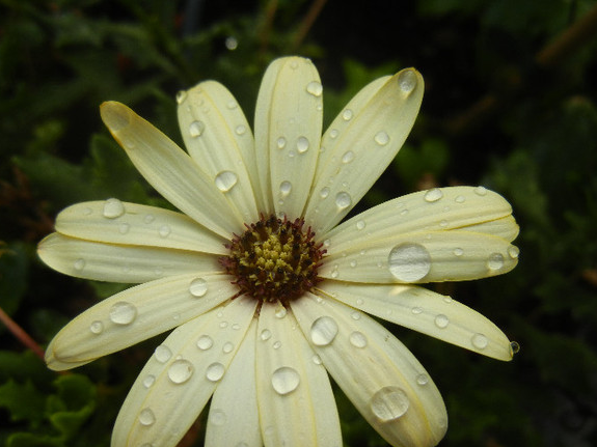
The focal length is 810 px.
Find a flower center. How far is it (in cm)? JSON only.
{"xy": [274, 259], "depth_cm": 10.8}
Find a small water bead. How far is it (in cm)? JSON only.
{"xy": [409, 261], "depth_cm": 9.3}
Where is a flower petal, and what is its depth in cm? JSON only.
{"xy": [286, 406], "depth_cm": 8.8}
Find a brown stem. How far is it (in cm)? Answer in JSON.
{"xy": [7, 320], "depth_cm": 10.5}
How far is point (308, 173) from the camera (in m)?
0.10
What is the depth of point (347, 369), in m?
0.09
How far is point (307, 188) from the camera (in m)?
0.10
